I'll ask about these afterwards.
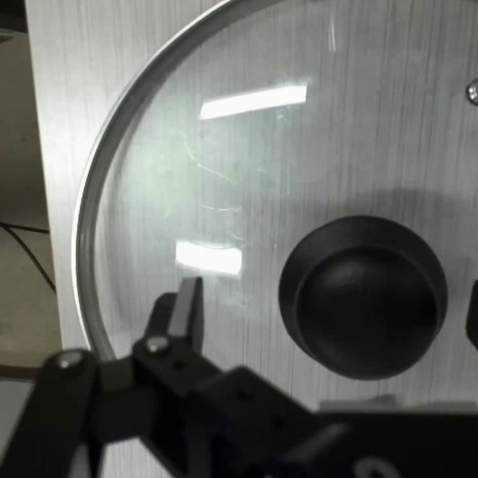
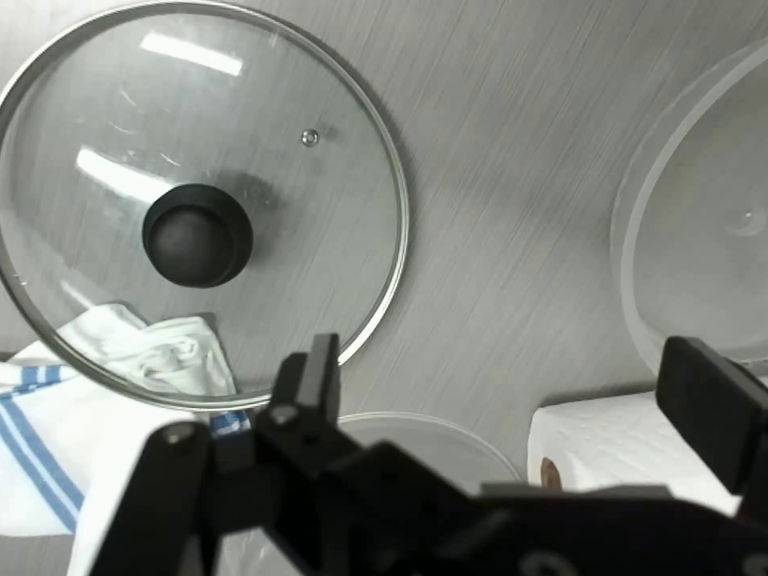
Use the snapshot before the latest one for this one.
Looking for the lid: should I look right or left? Right
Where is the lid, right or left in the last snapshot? Left
